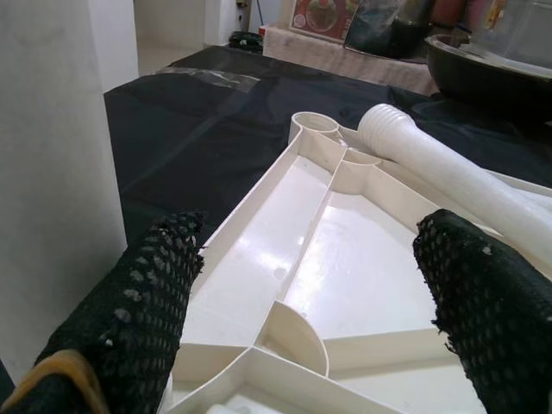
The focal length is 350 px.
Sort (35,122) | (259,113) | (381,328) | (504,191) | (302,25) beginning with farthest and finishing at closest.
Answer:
(302,25), (259,113), (504,191), (381,328), (35,122)

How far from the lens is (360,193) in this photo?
1.021 feet

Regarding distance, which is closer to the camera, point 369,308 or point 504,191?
point 369,308

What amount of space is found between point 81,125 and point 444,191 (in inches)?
11.45

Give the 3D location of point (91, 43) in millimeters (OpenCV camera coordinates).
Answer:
(-35, -30, 65)

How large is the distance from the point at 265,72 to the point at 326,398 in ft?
1.826

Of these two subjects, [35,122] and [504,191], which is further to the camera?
[504,191]

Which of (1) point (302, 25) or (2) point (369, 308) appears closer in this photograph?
(2) point (369, 308)

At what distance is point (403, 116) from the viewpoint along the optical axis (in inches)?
12.47

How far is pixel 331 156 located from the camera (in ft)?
1.073

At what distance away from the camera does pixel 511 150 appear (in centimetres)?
49.7

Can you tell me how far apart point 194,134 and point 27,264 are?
31.3 centimetres

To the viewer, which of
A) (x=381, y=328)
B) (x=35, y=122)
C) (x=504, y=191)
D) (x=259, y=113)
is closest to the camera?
(x=35, y=122)

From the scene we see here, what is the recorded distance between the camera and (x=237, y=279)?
19.6 cm

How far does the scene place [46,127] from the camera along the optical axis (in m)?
0.061

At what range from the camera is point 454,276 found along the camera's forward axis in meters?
0.080

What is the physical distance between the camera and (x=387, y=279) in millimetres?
227

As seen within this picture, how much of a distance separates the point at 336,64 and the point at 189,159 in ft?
2.602

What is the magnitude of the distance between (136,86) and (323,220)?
0.327m

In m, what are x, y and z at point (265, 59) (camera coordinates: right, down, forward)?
(-0.020, -0.282, 0.684)

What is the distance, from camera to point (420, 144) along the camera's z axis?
0.302 meters

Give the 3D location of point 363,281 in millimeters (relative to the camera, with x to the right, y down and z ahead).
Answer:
(57, 50, 223)

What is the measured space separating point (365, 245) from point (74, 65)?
224mm
